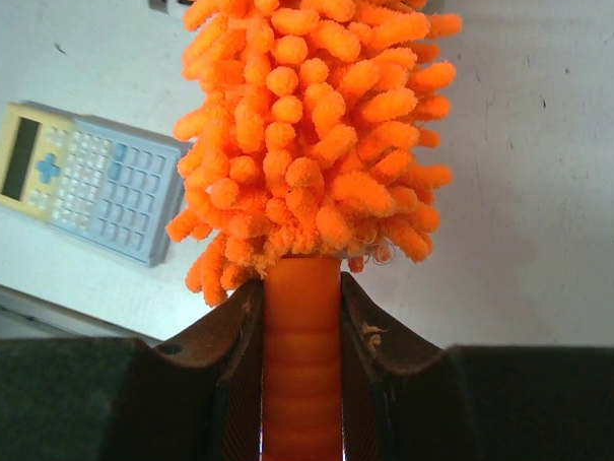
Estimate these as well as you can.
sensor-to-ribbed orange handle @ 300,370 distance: 110mm
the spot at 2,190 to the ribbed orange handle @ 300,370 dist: 304mm
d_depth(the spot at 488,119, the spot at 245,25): 95mm
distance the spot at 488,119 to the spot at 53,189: 289mm
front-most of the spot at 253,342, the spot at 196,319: the spot at 253,342
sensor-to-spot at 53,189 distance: 284mm
